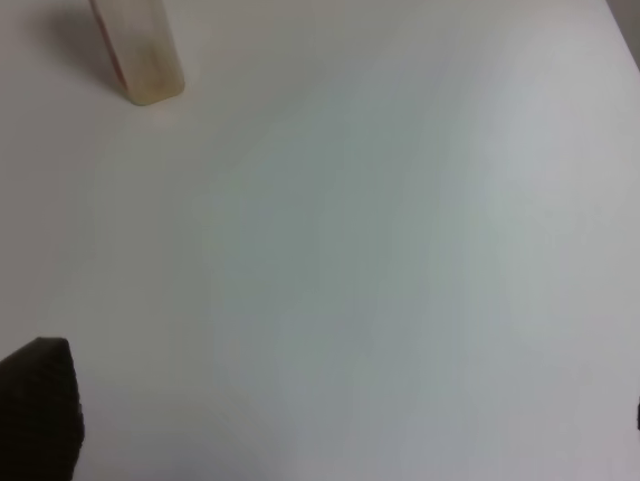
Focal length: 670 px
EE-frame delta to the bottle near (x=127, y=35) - 14.4cm to the left, 2.2cm up and 36.0cm forward
